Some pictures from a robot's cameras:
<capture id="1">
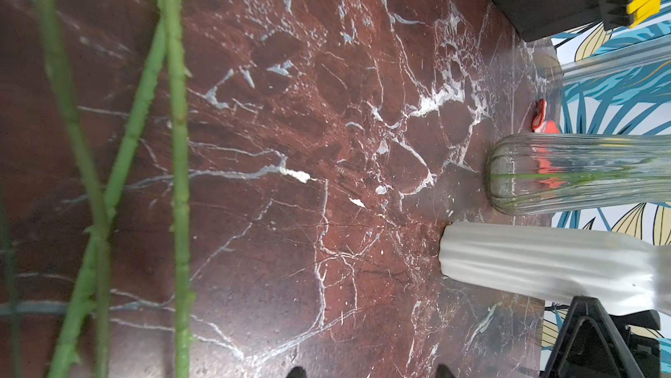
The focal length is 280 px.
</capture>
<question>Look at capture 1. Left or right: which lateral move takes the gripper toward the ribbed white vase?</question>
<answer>right</answer>
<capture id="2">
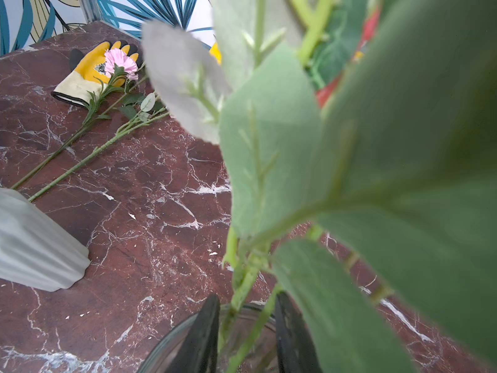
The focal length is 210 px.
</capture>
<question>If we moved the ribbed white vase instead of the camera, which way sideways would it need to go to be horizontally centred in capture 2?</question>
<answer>right</answer>
